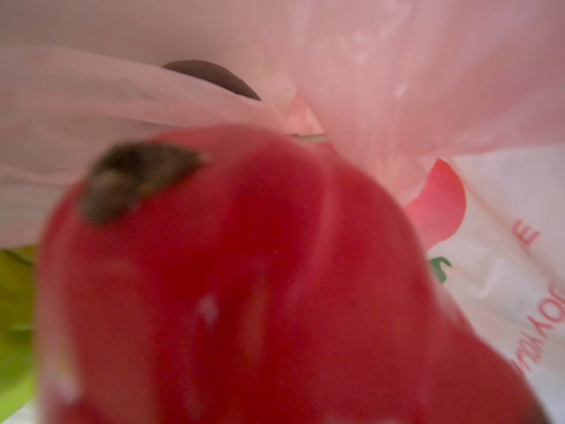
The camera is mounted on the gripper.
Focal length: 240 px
The TCP reaches the red fruit at (189, 338) after a tool-frame translation of 3.8 cm to the left, 0.2 cm up and 0.2 cm forward.
